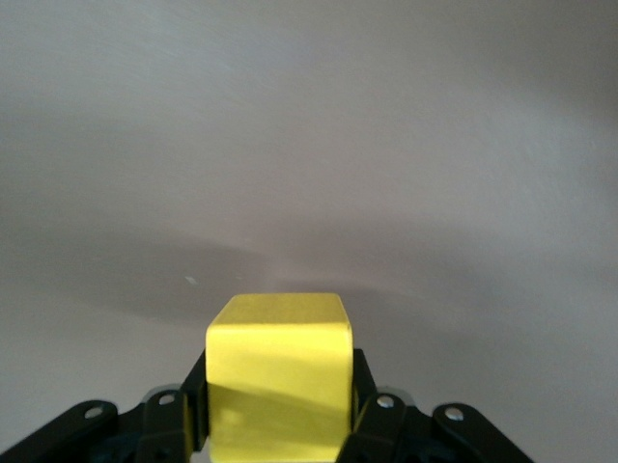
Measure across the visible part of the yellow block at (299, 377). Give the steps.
Real size ≈ 5.0 cm
Edges: (207, 378), (351, 377)
Size in pixels = sqrt((351 - 207)^2 + (378 - 377)^2) = 144 px
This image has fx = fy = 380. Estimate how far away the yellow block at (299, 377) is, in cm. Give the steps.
Depth = focal length * real size / size in pixels = 380 * 5.0 / 144 = 13.2 cm
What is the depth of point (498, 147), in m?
0.224
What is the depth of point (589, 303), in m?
0.248
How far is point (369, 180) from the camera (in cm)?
22.8
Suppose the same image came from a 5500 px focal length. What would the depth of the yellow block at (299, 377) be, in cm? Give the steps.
Depth = focal length * real size / size in pixels = 5500 * 5.0 / 144 = 191.0 cm
